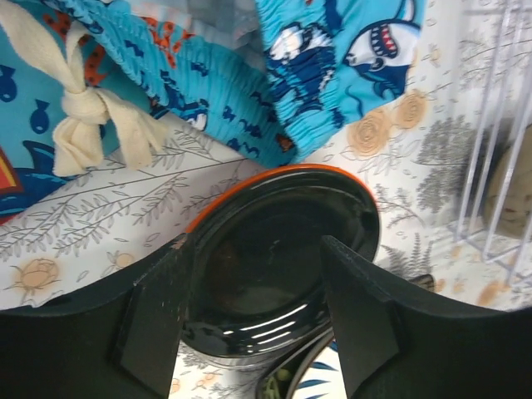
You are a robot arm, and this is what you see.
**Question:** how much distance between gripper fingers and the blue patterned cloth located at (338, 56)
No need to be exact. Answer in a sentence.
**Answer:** The blue patterned cloth located at (338, 56) is 10 cm away.

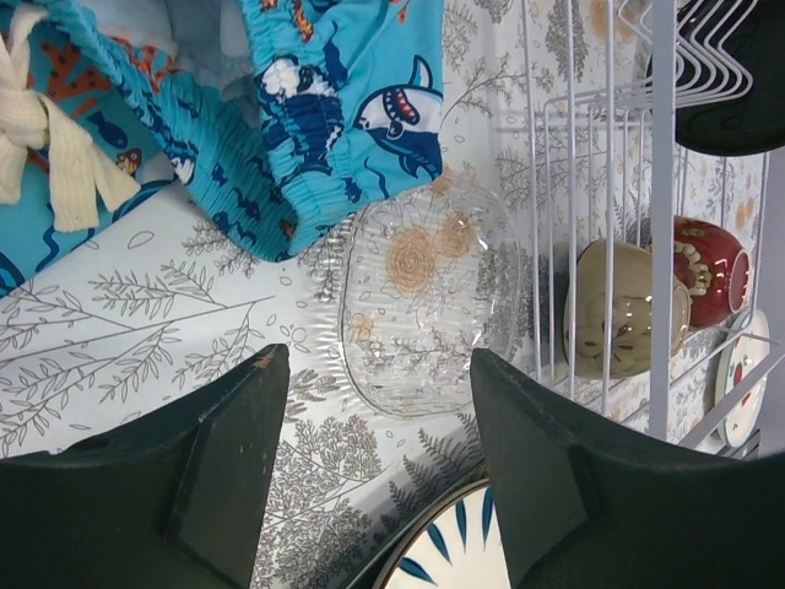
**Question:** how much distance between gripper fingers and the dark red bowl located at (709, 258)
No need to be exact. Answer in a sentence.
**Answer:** The dark red bowl is 39 cm away.

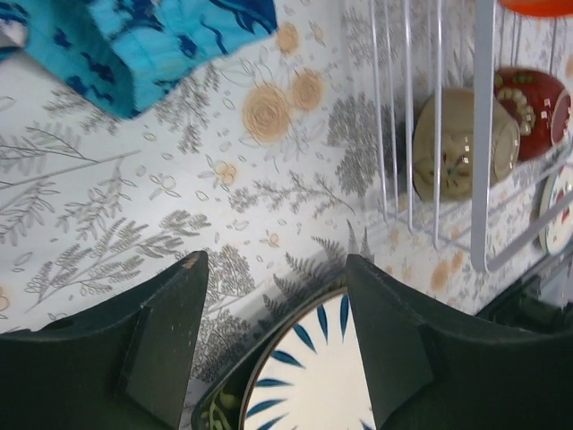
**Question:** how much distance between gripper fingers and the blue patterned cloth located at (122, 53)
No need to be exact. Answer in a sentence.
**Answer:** The blue patterned cloth is 11 cm away.

